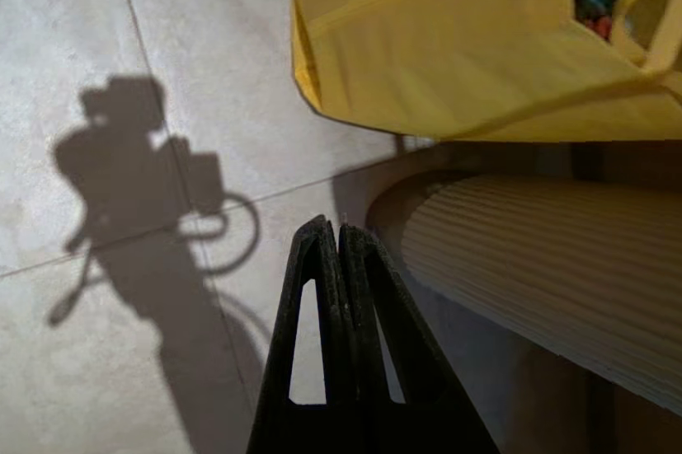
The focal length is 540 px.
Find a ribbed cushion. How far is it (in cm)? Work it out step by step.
Pixel: (592, 292)
Edges: (589, 369), (677, 195)
Size in pixels = √((677 - 589)² + (369 - 195)²) = 195 px
Real size ≈ 14.8 cm
Depth = focal length × real size / size in pixels = 540 × 14.8 / 195 = 41.0 cm
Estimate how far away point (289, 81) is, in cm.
61.1
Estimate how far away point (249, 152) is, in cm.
61.5
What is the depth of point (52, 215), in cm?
57.0
